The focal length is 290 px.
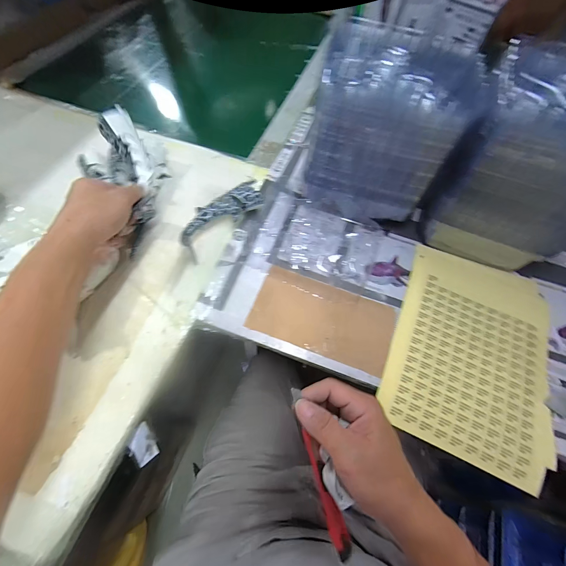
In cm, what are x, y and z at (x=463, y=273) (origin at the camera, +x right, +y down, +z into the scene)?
(31.0, -1.7, 49.7)

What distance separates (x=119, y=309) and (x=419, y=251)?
491mm

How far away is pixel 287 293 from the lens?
44.0 centimetres

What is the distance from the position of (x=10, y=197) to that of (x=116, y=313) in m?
0.328

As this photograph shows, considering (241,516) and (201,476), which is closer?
(241,516)

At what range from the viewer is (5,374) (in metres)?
0.234

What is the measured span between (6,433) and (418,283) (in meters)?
0.517

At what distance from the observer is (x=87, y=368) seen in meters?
0.376

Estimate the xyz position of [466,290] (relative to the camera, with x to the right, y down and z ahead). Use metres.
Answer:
(0.316, 0.012, 0.497)

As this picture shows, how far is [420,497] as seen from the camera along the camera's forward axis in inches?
9.86

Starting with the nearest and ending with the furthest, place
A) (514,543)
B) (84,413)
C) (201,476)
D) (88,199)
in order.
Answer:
(88,199) < (84,413) < (201,476) < (514,543)

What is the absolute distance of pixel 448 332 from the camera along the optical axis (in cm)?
43.5

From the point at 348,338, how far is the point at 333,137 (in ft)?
0.944

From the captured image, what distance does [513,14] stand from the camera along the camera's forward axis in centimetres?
91.0

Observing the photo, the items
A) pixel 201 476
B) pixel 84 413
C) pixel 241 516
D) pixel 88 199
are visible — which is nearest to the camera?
pixel 88 199

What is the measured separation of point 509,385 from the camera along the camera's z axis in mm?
401

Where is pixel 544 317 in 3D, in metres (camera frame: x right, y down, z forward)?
(0.413, 0.054, 0.457)

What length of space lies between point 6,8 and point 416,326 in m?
1.116

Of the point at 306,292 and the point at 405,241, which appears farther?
the point at 405,241

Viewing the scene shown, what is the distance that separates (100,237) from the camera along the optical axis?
0.317 meters

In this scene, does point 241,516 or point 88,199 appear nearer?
point 88,199

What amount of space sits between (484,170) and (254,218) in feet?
1.097

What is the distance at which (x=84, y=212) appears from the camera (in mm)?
304
